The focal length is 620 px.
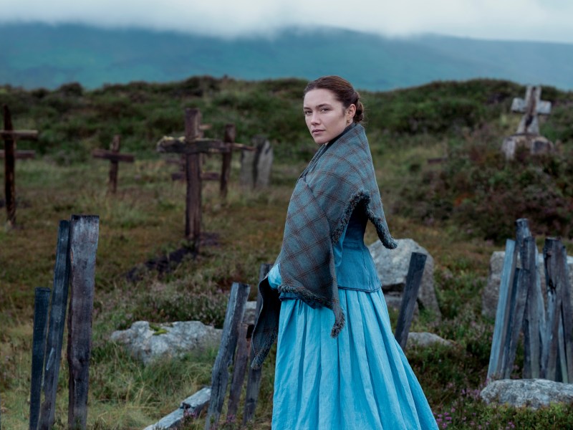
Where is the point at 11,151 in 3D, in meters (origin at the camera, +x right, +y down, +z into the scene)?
(-5.41, -1.25, 12.20)

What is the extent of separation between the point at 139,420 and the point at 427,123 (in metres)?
23.1

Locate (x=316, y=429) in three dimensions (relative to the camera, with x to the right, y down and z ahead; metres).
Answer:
(0.15, 1.03, 2.99)

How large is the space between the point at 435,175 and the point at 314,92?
39.6 feet

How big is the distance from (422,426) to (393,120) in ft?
79.3

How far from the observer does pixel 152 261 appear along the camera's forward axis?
9100 millimetres

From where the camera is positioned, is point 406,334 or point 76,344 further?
point 406,334

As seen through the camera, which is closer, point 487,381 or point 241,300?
point 241,300

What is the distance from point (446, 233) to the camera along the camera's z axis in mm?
11592

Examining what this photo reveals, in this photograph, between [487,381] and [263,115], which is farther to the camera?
[263,115]

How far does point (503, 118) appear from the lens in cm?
2379

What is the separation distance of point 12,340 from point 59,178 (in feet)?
41.8

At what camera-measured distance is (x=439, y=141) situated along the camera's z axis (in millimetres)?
23746

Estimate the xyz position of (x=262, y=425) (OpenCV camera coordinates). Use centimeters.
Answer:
(-17, 146, 432)

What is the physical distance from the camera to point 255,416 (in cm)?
446

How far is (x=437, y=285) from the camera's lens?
813 centimetres

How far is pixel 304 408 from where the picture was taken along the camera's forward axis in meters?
2.97

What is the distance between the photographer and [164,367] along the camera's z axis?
16.9ft

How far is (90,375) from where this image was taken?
197 inches

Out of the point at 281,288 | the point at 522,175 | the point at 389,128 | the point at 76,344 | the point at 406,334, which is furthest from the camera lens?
the point at 389,128

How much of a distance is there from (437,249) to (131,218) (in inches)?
223

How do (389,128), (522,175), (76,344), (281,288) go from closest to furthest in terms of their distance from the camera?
(281,288), (76,344), (522,175), (389,128)

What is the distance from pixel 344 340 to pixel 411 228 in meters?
9.28
